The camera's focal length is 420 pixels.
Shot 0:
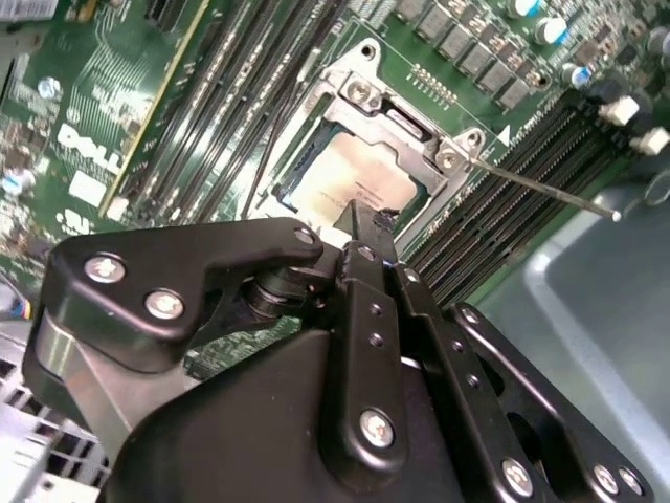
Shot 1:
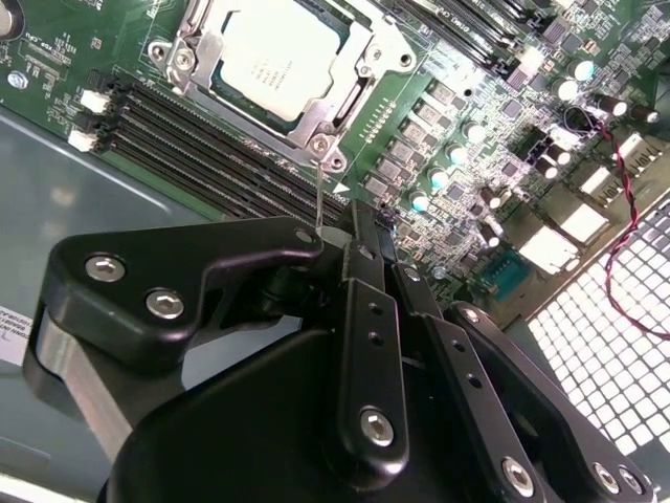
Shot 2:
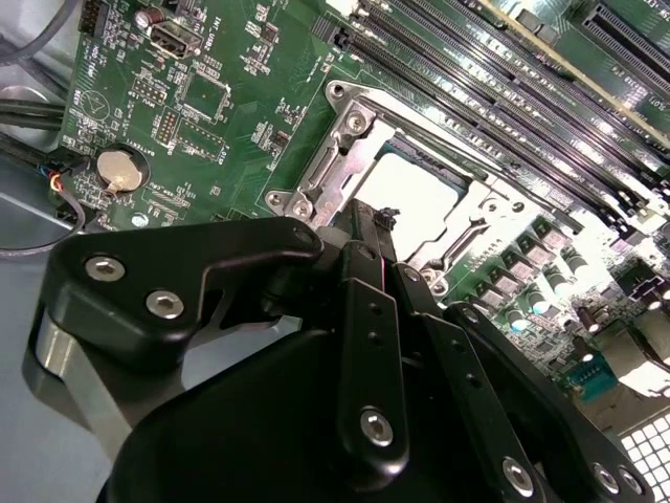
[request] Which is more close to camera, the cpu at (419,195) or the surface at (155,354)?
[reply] the surface at (155,354)
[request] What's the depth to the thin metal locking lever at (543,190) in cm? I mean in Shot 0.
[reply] approximately 13.2 cm
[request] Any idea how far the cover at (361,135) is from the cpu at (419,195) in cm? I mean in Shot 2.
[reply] approximately 3.5 cm
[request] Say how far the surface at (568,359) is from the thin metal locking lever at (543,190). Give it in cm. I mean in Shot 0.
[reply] approximately 7.1 cm
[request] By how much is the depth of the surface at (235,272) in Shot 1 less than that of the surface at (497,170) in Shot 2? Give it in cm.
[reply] 8.5 cm
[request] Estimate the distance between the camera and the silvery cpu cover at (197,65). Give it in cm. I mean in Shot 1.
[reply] approximately 17.9 cm
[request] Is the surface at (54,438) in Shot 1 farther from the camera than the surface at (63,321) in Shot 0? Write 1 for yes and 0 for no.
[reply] 1
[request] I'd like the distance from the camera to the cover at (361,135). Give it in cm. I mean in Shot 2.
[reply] approximately 16.7 cm
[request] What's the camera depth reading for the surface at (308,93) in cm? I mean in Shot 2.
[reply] approximately 16.5 cm
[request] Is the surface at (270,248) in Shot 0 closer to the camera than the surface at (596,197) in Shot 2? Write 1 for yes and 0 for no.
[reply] 1
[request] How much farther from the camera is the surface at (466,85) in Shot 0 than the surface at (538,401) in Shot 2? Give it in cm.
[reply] 6.8 cm
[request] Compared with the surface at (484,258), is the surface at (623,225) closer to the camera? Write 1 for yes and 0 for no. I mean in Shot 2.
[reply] 1
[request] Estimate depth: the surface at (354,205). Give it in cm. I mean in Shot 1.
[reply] approximately 15.0 cm
